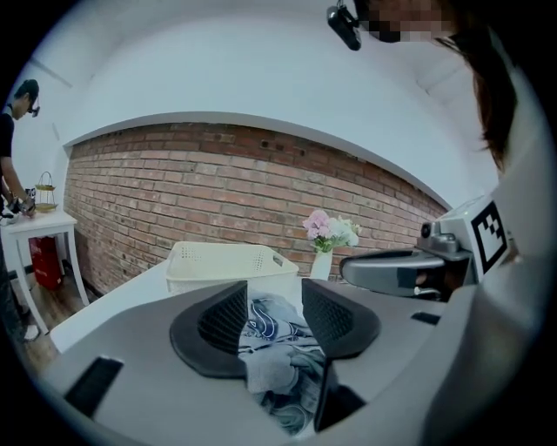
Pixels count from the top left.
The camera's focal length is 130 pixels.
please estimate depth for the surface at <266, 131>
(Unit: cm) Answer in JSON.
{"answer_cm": 59.6}
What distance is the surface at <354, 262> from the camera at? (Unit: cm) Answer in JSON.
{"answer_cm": 12.4}
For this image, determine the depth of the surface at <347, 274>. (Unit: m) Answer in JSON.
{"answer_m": 0.130}
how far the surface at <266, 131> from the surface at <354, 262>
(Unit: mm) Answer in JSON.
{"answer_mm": 697}
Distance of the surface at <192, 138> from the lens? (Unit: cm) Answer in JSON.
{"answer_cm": 55.4}
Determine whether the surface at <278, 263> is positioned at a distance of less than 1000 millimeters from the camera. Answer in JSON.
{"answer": true}
